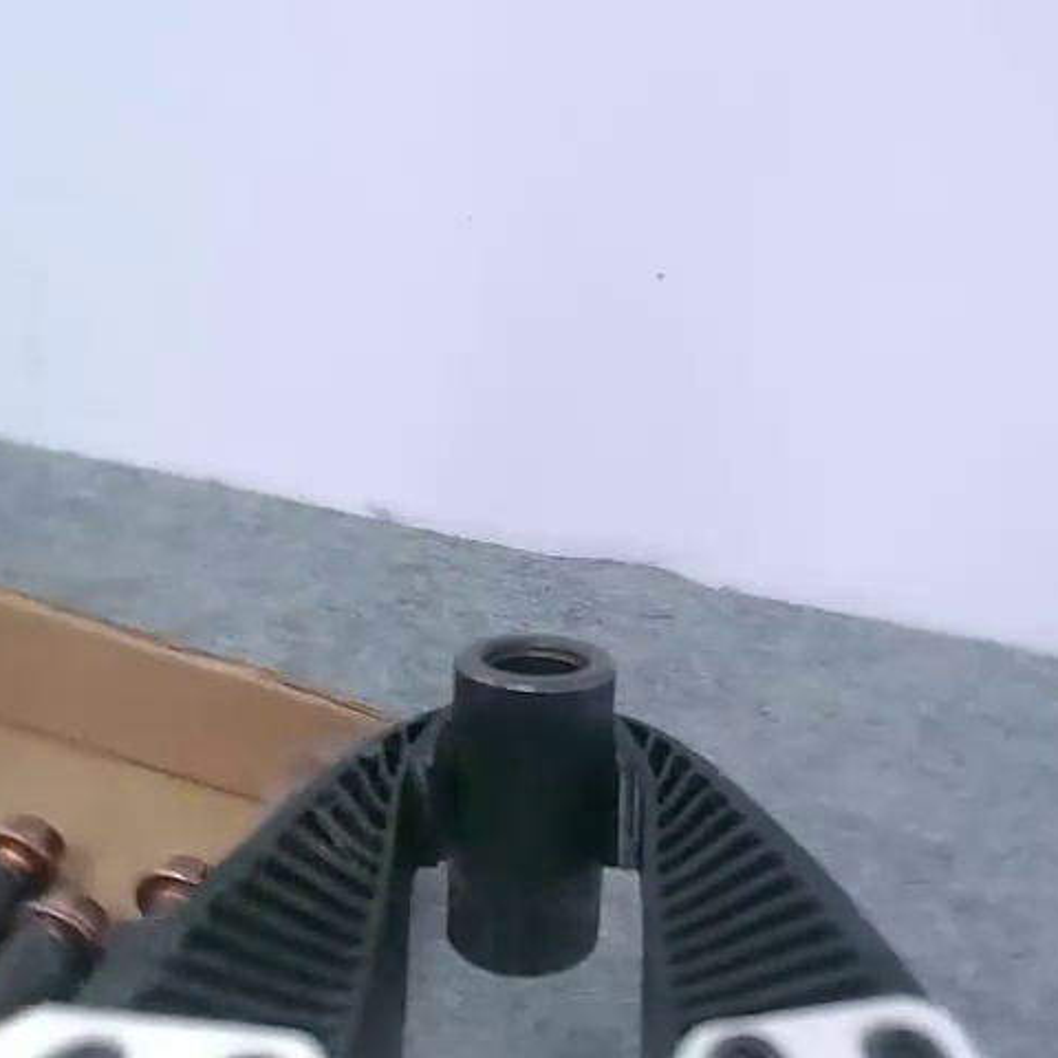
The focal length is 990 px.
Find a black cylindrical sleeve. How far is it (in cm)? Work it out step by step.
Pixel: (530, 730)
Opposite edges: (433, 804), (618, 804)
Apparent size = 618 - 433 = 185 px
Actual size: about 2.1 cm
Depth = focal length * actual size / apparent size = 990 * 2.1 / 185 = 11.2 cm
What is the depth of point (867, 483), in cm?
45.8
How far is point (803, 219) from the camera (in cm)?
39.5
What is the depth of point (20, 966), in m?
0.201
